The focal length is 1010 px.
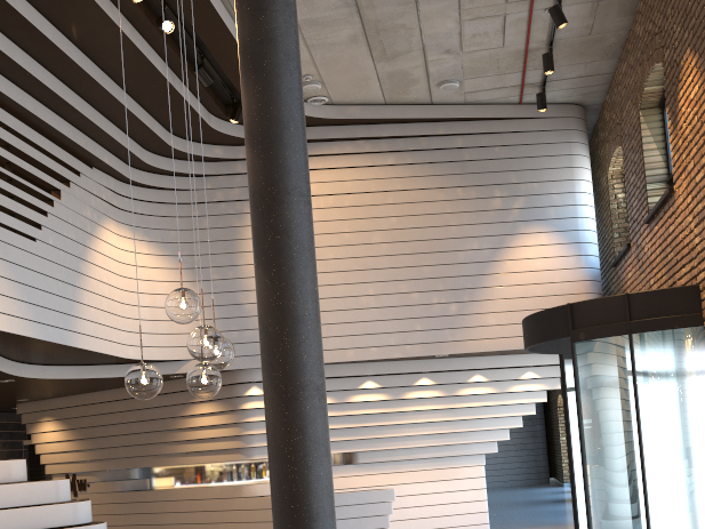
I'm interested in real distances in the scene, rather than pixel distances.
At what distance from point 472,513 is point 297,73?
1063cm

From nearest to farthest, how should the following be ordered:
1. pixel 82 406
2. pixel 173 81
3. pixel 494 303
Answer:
1. pixel 173 81
2. pixel 494 303
3. pixel 82 406

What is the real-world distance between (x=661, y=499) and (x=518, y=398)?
6.01m

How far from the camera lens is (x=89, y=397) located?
15831 mm

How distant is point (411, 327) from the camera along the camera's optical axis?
14.0 m

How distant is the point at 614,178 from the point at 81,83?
26.0 feet

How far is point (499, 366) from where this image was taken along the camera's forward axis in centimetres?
1495

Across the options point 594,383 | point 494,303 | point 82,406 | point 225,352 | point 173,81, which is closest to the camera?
point 225,352

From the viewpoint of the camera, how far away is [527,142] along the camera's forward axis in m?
14.6

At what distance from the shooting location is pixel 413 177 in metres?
14.4

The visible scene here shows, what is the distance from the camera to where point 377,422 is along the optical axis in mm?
14697

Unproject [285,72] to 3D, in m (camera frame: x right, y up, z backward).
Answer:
(-0.40, 1.12, -6.15)

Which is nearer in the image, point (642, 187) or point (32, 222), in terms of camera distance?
point (32, 222)

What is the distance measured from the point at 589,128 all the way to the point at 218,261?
6.24 metres

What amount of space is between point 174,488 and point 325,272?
4368 millimetres

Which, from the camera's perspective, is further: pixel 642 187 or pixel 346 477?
pixel 346 477

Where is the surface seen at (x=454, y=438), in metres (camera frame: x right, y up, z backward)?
(1.55, -2.63, -15.20)

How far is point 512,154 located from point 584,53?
1999 millimetres

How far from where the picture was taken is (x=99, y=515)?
15841mm

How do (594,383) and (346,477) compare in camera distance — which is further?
(346,477)

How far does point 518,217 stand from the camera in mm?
14458

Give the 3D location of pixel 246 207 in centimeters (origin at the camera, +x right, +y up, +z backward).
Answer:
(-148, 78, -1411)

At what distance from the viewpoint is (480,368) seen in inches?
590
